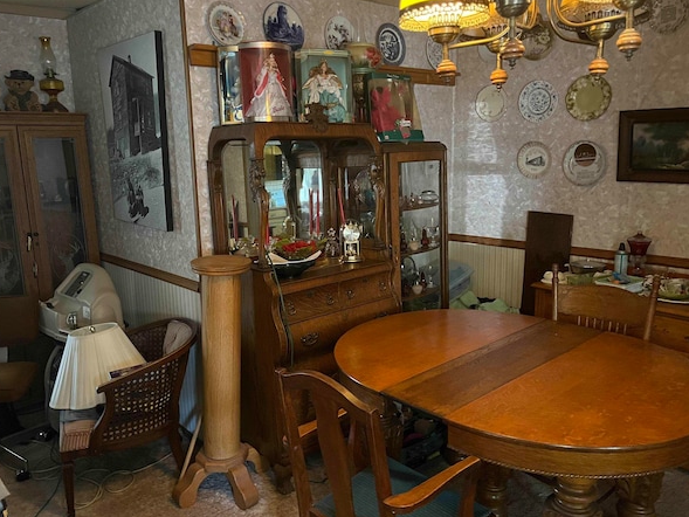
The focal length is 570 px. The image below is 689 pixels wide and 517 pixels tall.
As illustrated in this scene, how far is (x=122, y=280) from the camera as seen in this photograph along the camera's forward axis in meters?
3.59

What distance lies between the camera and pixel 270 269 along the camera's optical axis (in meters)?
2.47

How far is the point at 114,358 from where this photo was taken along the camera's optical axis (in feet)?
8.35

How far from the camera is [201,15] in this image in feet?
8.65

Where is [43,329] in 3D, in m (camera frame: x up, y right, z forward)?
(-0.40, -1.69, 3.18)

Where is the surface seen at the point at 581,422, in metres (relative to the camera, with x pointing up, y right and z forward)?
(-0.46, 0.66, 1.61)

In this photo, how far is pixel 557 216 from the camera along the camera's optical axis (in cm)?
362

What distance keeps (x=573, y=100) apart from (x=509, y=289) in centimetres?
128

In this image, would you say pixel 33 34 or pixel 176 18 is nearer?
pixel 176 18

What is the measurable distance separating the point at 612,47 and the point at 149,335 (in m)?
3.00

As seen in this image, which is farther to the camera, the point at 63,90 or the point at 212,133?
the point at 63,90

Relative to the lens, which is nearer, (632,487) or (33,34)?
(632,487)

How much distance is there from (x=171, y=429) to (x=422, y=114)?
2512 millimetres

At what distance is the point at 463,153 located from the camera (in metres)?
4.11

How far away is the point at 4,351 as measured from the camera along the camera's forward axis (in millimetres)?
3093

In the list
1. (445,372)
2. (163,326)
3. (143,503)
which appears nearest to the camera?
(445,372)

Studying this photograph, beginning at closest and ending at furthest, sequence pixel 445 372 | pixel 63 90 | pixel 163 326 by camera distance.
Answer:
pixel 445 372
pixel 163 326
pixel 63 90

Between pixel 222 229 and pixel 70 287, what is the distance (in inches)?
44.5

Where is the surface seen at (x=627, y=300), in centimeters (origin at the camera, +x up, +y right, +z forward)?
(-17, 117, 237)

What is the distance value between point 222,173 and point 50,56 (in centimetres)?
154

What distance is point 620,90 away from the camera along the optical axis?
324 cm

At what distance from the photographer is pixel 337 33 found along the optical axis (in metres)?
3.18

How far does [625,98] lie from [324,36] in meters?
1.72
